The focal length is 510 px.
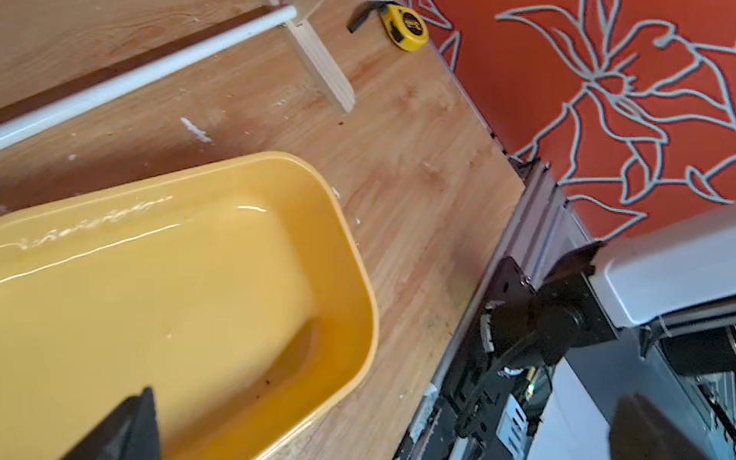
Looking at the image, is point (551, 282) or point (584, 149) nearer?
point (551, 282)

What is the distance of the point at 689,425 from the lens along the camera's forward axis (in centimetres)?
82.0

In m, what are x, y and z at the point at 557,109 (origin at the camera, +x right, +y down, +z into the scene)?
(0.280, -0.168, 0.729)

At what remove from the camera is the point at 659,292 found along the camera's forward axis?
45.1 cm

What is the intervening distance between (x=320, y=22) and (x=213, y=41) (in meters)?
0.163

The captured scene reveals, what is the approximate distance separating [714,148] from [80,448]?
0.764 meters

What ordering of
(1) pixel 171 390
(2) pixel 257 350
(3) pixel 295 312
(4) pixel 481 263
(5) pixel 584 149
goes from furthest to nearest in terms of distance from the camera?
(5) pixel 584 149 > (4) pixel 481 263 > (3) pixel 295 312 > (2) pixel 257 350 > (1) pixel 171 390

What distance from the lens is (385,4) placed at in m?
0.608

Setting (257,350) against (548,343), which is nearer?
(257,350)

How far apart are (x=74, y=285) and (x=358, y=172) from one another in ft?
0.878

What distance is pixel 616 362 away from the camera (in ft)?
2.406

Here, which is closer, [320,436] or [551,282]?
[320,436]

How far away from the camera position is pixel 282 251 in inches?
16.86

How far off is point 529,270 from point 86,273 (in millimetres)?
504

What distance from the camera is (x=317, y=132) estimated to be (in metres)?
0.497

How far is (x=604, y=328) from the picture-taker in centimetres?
49.1

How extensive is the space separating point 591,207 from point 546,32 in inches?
10.58

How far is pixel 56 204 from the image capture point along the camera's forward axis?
0.272 metres

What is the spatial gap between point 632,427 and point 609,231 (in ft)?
2.544

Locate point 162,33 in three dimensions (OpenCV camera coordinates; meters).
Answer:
(-0.171, -0.155, 0.415)

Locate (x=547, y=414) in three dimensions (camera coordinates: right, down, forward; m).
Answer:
(0.198, 0.183, 0.597)

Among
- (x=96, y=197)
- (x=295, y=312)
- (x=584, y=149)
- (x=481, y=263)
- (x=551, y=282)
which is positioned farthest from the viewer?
(x=584, y=149)

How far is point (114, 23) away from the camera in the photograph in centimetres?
39.0
